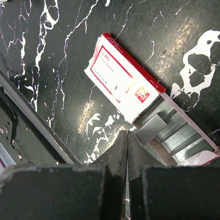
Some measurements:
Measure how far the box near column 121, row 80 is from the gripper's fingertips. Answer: approx. 45 mm
